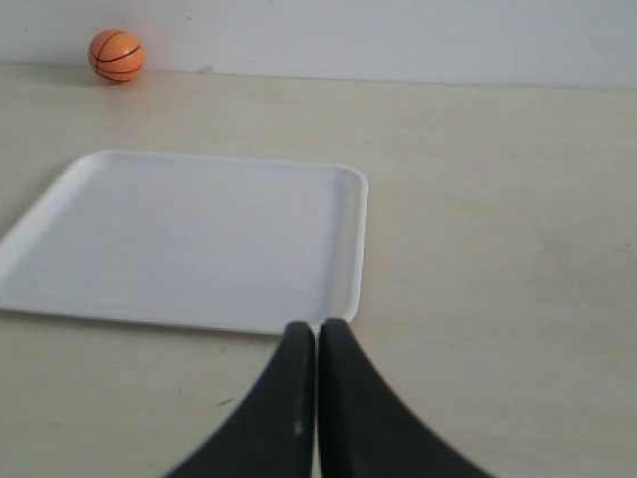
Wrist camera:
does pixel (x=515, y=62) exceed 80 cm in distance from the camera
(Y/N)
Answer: N
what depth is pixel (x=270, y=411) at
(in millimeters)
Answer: Pixel (x=270, y=411) lies at roughly 82 mm from the camera.
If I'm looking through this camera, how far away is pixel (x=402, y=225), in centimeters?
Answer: The z-distance from the camera to pixel (x=402, y=225) is 43.9 cm.
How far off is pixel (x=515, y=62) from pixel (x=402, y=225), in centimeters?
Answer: Straight-line distance, pixel (x=402, y=225) to pixel (x=515, y=62): 30.1 cm.
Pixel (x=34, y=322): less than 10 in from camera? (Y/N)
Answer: N
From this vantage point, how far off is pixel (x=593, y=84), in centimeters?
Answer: Pixel (x=593, y=84) has a depth from the camera of 62.4 cm.
